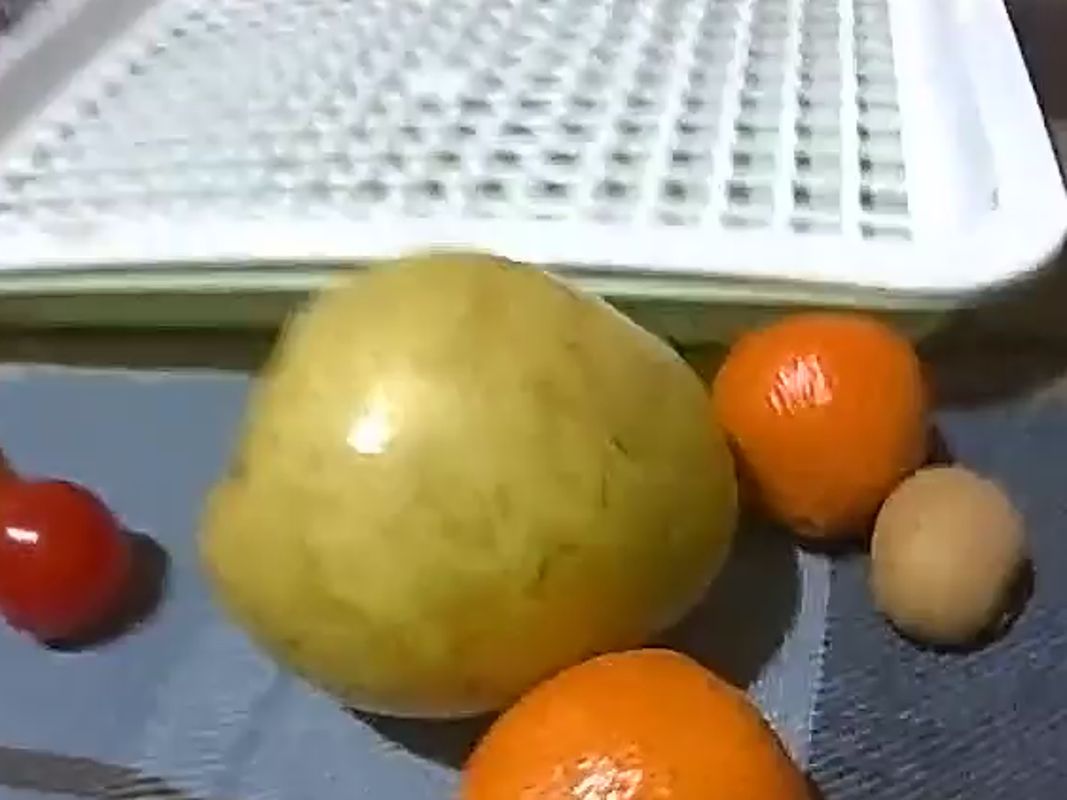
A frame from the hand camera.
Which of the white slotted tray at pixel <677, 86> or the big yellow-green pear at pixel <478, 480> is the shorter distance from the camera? the big yellow-green pear
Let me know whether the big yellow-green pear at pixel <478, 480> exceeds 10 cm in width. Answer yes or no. no
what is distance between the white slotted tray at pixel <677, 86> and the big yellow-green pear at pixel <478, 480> approximately 206 mm
